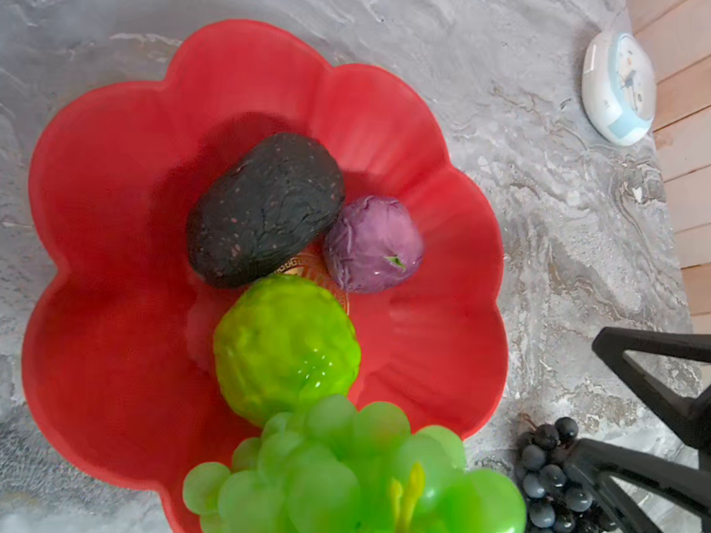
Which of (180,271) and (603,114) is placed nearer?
(180,271)

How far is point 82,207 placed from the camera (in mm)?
185

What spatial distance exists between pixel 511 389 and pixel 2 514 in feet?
1.025

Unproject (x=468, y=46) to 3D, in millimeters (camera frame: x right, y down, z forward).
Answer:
(97, -171, 373)

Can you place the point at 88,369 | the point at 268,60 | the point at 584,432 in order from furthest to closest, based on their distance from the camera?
the point at 584,432 > the point at 268,60 > the point at 88,369

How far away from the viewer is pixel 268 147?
0.699ft

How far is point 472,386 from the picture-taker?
0.860 ft

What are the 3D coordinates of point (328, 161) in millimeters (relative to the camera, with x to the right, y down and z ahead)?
(-12, -47, 221)

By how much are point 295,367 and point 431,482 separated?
0.307 ft

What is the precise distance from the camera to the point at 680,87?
53.3 centimetres

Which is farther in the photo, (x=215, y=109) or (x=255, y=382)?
(x=215, y=109)

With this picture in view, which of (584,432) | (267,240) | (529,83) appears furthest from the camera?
(529,83)

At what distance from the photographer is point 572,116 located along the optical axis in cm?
43.2

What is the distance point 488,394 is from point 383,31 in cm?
25.4

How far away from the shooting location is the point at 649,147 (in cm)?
50.4

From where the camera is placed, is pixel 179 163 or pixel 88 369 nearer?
pixel 88 369

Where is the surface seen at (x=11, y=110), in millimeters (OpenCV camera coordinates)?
(-154, -64, 220)

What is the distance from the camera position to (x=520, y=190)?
375mm

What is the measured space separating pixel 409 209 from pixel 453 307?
0.219 ft

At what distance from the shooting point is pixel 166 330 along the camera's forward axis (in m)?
0.220

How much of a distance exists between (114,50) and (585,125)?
0.414 m

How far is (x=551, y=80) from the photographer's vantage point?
425 millimetres

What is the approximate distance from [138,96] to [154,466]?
14.3 cm
